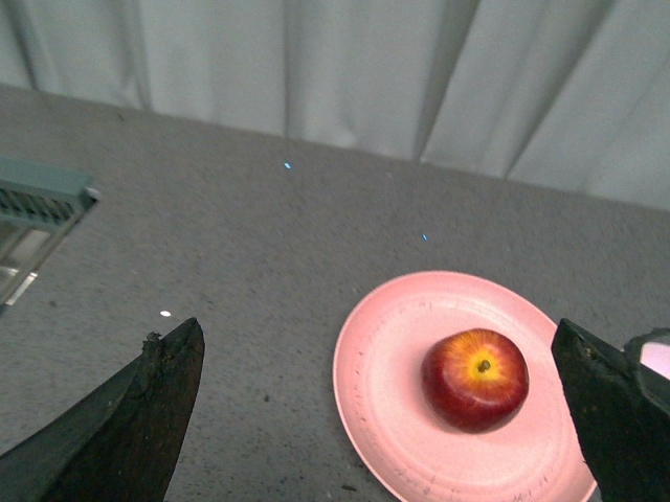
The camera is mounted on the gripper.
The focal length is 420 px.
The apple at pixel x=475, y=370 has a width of 7.8 cm.
